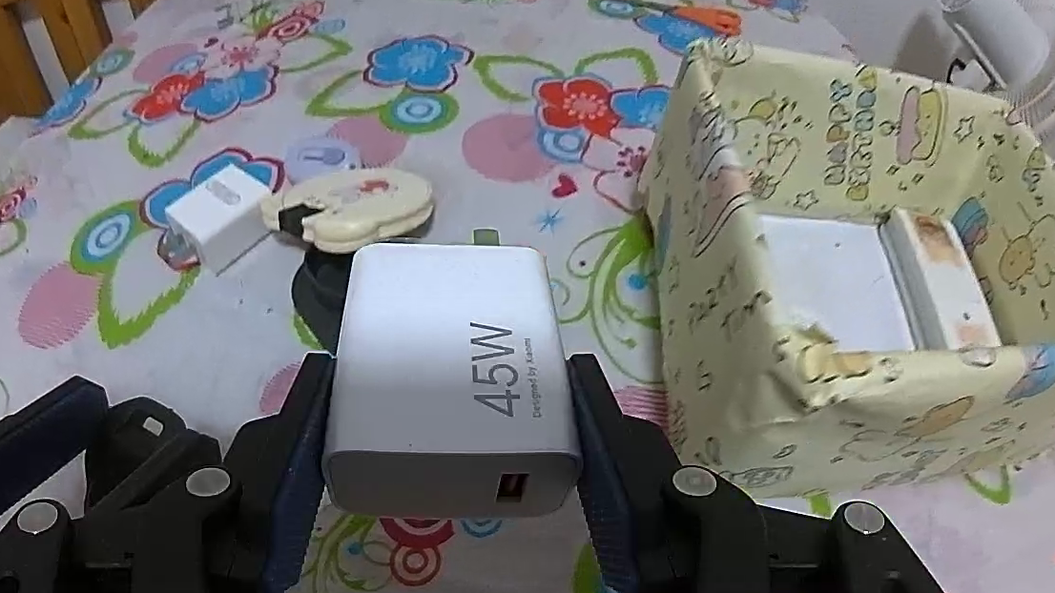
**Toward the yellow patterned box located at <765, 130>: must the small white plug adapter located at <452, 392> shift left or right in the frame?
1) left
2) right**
2

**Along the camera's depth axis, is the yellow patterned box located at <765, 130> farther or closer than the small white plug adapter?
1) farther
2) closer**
1

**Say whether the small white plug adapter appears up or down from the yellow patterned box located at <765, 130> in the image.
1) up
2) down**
2

